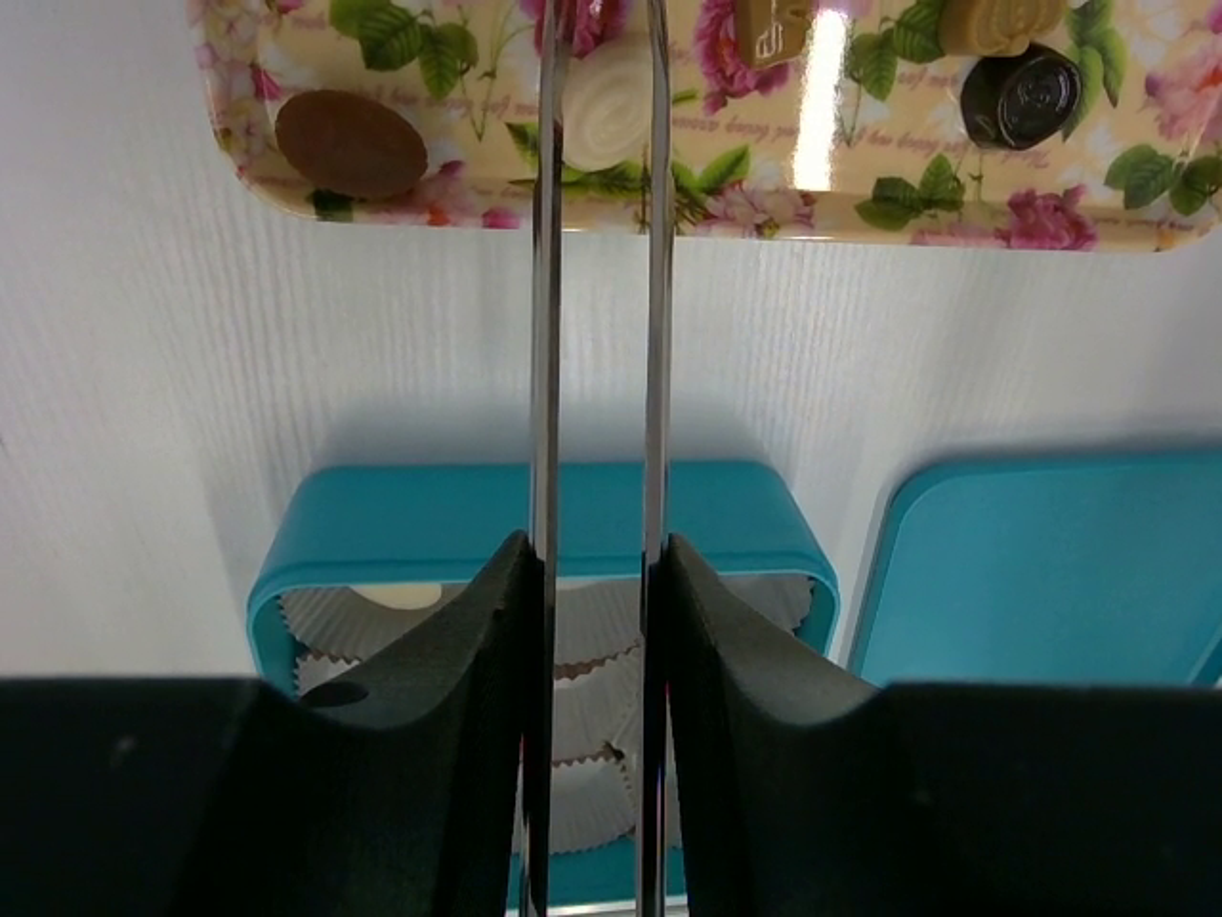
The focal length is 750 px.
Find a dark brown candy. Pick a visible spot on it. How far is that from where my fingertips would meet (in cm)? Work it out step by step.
Where the fingertips would meet: pixel (595, 554), depth ≈ 14.9 cm
Dark brown candy: pixel (346, 142), depth ≈ 18.7 cm
Ahead = object depth - fingertip depth = 18.7 - 14.9 = 3.8 cm
Right of the fingertips ≈ -6.4 cm
Down from the fingertips ≈ -9.9 cm
Straight-line distance = √(ahead² + right² + down²) = √(3.8² + (-6.4)² + (-9.9)²) = 12.4 cm
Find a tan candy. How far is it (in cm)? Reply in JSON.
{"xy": [978, 27], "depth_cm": 19.0}
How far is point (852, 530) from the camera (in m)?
0.298
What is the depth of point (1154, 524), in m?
0.313
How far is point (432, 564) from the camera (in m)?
0.218
